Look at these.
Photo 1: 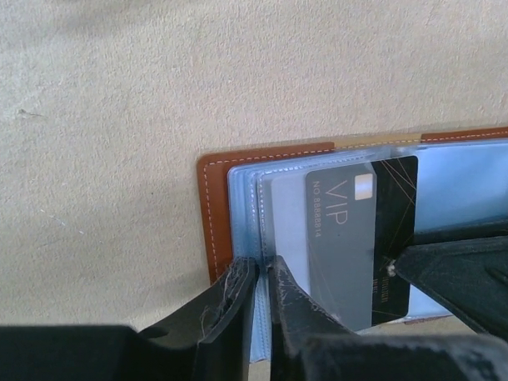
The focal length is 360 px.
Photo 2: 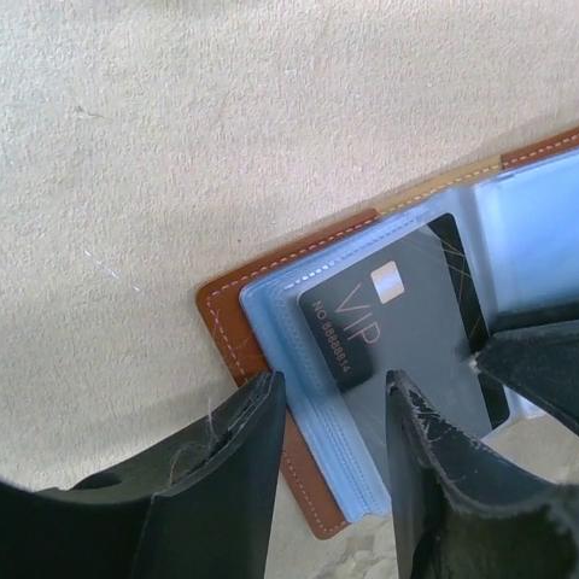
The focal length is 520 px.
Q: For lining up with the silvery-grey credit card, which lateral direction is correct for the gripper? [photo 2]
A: Right
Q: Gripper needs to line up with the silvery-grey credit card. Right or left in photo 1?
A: Right
